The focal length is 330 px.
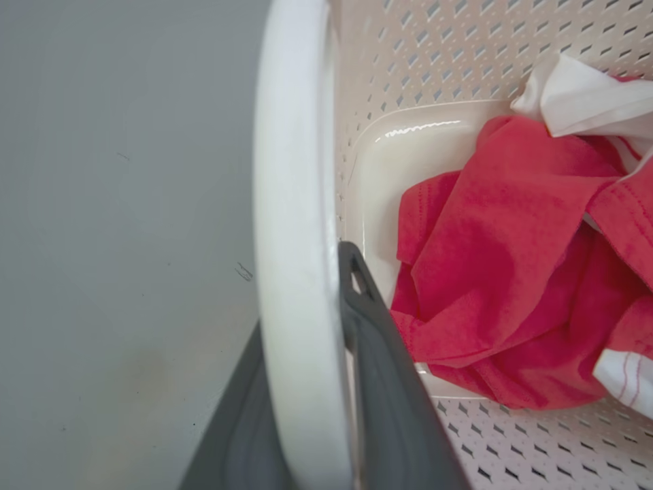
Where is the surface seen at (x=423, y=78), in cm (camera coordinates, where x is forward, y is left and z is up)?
(20.3, -6.0, 10.3)

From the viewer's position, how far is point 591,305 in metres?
0.170

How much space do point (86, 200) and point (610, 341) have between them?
17.87 inches

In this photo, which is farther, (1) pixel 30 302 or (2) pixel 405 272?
(1) pixel 30 302

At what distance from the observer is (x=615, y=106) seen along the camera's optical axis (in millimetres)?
171

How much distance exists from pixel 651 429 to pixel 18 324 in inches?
20.75

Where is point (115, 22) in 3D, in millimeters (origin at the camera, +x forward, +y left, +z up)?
(386, 265, 281)

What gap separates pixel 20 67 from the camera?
372mm

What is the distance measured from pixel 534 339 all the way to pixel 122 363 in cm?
29.8

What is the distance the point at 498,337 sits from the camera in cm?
17.7

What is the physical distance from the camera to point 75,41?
1.251ft

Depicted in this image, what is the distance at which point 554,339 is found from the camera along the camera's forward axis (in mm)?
186

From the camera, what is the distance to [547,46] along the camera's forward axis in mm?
180

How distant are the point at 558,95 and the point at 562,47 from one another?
0.083 ft

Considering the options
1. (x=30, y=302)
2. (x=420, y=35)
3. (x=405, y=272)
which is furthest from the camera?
(x=30, y=302)

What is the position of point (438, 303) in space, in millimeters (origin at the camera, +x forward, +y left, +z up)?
(201, -66, -34)

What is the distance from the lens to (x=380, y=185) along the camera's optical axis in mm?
234

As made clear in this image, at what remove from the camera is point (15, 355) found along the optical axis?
1.058 feet

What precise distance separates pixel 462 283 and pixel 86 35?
511 millimetres

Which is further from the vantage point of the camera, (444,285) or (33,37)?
(33,37)

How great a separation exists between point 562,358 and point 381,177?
150 millimetres

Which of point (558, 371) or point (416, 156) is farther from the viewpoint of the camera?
point (416, 156)

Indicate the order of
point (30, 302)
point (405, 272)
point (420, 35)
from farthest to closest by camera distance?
point (30, 302) > point (405, 272) > point (420, 35)
